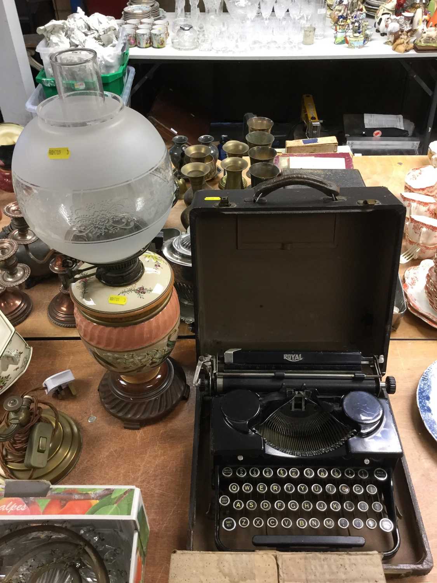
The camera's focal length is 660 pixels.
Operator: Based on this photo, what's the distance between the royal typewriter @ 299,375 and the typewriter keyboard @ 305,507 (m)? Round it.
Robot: 0.19
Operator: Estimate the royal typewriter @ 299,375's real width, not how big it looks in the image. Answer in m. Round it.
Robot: 0.29
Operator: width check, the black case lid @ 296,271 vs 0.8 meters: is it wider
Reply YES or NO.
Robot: NO
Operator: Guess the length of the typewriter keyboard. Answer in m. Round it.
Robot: 0.25
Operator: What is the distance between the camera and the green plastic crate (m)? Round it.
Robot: 1.98
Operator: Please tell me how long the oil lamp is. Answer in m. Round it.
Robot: 0.55
